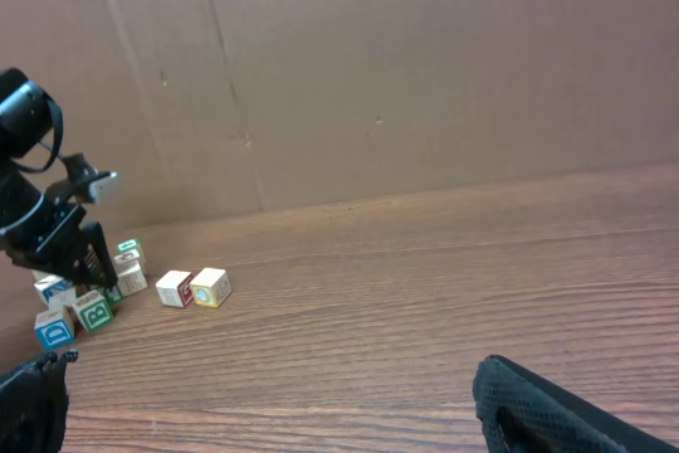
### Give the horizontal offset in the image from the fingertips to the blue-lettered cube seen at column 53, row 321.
Roughly 0.243 meters to the left for the blue-lettered cube seen at column 53, row 321.

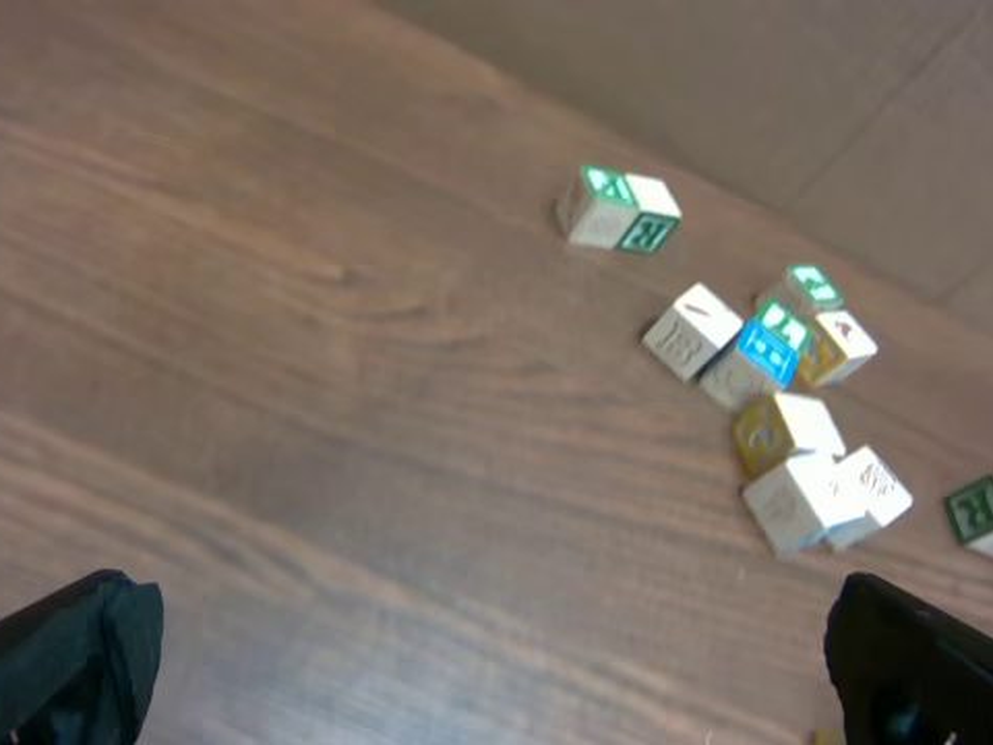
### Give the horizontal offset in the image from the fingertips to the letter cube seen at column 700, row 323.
Roughly 0.109 meters to the right for the letter cube seen at column 700, row 323.

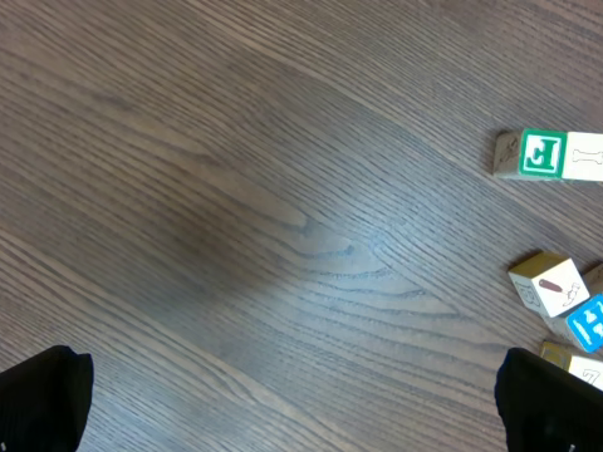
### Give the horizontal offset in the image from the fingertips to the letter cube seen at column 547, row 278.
Roughly 0.179 meters to the right for the letter cube seen at column 547, row 278.

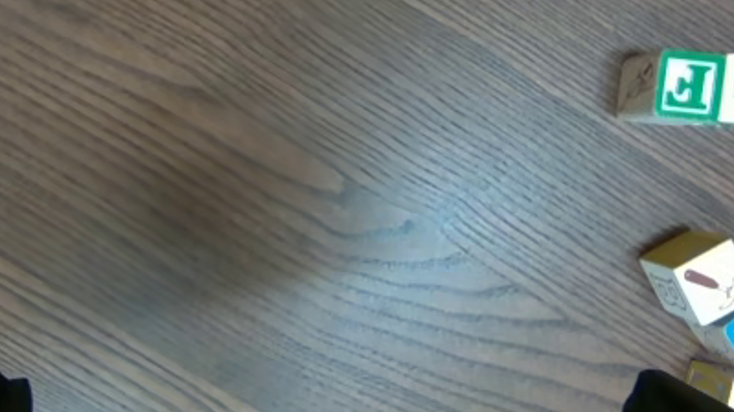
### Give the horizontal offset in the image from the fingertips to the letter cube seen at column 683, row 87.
Roughly 0.168 meters to the right for the letter cube seen at column 683, row 87.

